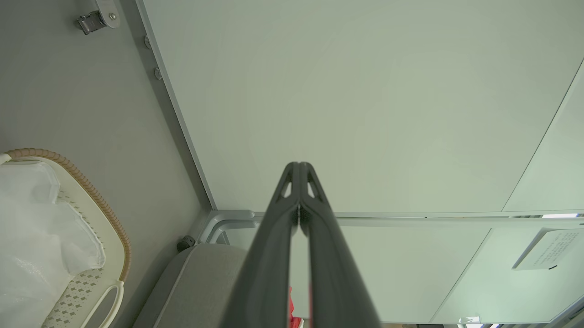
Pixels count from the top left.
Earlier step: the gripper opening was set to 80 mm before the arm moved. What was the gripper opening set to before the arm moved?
The gripper opening was set to 80 mm.
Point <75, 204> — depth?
370 mm
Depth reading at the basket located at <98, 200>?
369 mm
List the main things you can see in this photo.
Gripper, basket, white plastic bag or liner, pale panels, metal frame
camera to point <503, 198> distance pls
808 mm
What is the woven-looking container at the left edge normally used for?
Holding or carrying items
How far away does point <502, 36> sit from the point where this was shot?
515 mm
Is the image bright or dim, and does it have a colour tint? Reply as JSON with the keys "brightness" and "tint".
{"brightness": "dim", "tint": "greenish"}
